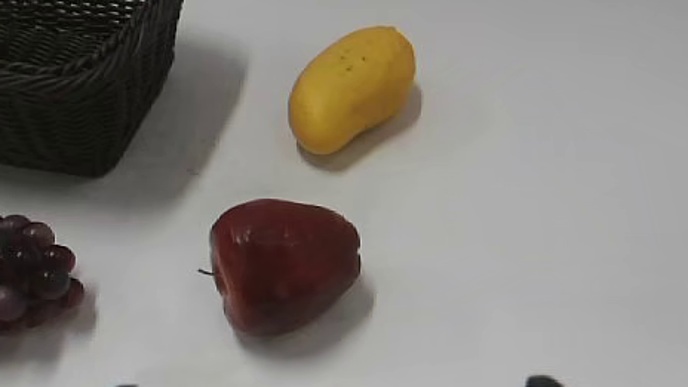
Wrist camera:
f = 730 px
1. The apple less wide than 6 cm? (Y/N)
N
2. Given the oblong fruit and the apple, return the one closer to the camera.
the apple
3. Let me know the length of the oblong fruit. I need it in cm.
around 10.5 cm
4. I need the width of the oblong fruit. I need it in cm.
around 6.6 cm
